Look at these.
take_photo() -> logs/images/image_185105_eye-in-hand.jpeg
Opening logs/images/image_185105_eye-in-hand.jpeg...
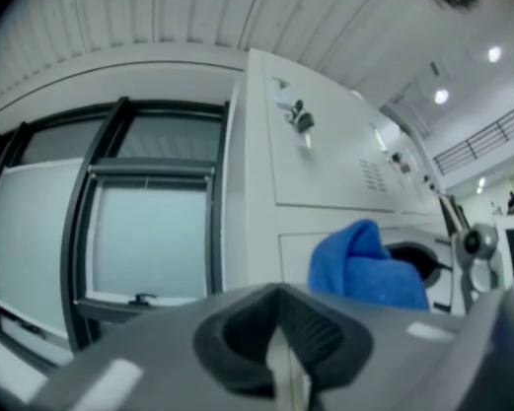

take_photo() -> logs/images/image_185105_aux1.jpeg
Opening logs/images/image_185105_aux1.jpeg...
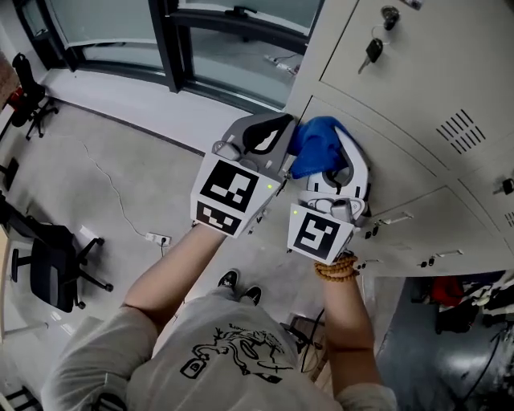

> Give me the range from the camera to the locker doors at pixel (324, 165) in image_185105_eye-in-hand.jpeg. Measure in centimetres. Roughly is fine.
19 centimeters.
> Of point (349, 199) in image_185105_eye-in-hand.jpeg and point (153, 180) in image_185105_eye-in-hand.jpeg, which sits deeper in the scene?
Point (153, 180) in image_185105_eye-in-hand.jpeg.
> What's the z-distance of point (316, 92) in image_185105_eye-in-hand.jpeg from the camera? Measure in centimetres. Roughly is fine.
28 centimeters.
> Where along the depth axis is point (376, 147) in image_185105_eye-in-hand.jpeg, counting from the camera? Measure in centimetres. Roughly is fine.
28 centimeters.
